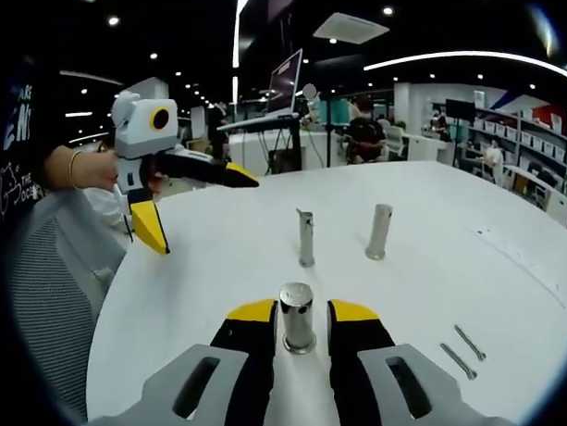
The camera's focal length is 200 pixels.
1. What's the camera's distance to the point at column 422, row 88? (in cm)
The distance between the lens and the point at column 422, row 88 is 369.9 cm.
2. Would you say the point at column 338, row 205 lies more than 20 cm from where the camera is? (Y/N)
Y.
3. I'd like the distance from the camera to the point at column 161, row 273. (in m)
Along the camera's viewing axis, the point at column 161, row 273 is 0.210 m out.
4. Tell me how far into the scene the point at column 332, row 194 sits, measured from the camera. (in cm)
Looking through the camera, the point at column 332, row 194 is about 40.0 cm away.
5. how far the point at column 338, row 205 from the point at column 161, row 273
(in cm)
Taking depth into account, the point at column 338, row 205 and the point at column 161, row 273 are 31.3 cm apart.
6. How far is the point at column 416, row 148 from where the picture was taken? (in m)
The camera is separated from the point at column 416, row 148 by 2.660 m.
